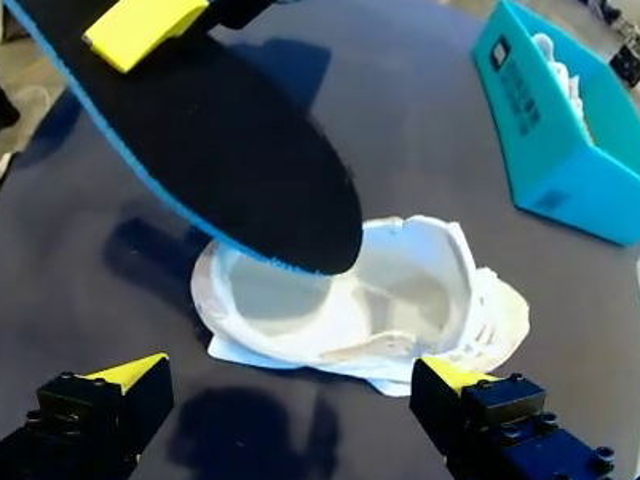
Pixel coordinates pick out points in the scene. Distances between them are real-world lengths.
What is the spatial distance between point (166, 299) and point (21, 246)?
18.9cm

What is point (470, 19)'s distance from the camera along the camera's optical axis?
618 millimetres

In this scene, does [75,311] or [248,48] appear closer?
[75,311]

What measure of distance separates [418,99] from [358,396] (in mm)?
385

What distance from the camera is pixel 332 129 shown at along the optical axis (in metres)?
0.377

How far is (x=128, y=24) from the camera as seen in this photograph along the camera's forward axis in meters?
0.079

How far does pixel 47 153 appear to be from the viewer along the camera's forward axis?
30.2cm

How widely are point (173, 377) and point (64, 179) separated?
0.826ft

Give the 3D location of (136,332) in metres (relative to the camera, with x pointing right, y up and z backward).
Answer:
(-0.156, -0.080, -0.250)

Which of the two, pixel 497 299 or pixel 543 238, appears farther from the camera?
pixel 543 238

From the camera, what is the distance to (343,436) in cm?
24.6

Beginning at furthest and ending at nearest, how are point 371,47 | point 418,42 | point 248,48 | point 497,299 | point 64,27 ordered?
point 418,42, point 371,47, point 248,48, point 497,299, point 64,27

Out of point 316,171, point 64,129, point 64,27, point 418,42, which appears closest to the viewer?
point 64,27

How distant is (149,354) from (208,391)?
5.9 cm

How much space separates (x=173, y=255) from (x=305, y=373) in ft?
0.515

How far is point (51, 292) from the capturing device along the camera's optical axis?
9.63 inches

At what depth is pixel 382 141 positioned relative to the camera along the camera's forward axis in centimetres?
38.3

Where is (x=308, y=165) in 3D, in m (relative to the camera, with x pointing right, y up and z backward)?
(-0.005, 0.035, -0.152)

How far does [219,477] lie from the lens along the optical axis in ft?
0.703

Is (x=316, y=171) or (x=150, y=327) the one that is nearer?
(x=316, y=171)

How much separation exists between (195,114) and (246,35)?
431 mm

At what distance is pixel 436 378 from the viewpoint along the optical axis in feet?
0.317

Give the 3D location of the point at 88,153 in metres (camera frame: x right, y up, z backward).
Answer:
(-0.264, 0.100, -0.311)
